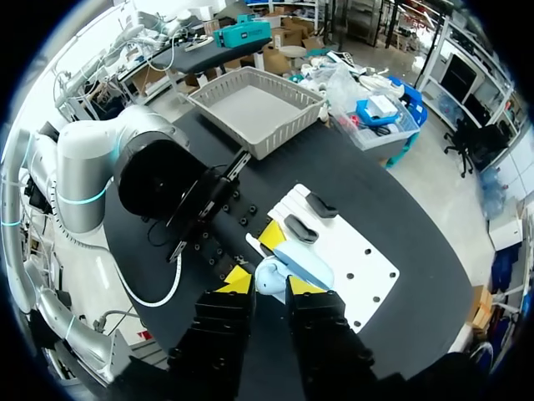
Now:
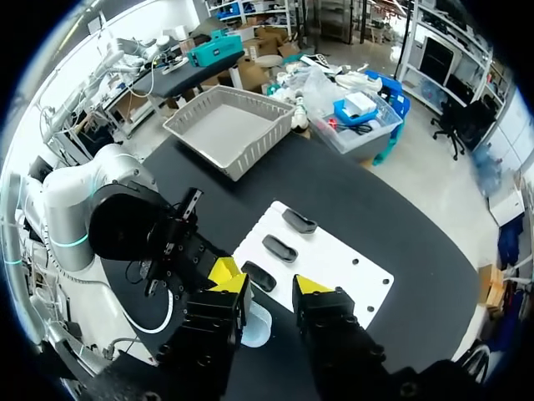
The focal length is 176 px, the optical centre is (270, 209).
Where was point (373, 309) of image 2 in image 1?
[378, 300]
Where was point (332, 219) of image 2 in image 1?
[351, 209]
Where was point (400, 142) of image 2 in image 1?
[412, 150]
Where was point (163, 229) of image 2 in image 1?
[207, 187]
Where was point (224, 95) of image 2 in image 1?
[253, 77]
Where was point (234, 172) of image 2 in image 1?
[261, 151]
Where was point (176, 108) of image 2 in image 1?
[195, 85]
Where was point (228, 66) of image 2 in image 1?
[253, 51]
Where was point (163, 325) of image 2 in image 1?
[166, 298]
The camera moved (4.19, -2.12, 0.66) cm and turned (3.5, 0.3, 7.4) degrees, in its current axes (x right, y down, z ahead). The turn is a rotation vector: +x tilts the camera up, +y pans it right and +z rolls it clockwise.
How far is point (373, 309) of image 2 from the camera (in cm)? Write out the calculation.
In image 1: (378, 300)
Lens distortion: too large to triangulate
Estimated depth ≈ 24.7 cm
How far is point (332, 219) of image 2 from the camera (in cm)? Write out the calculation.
In image 1: (351, 209)
Lens distortion: too large to triangulate
Estimated depth ≈ 34.2 cm
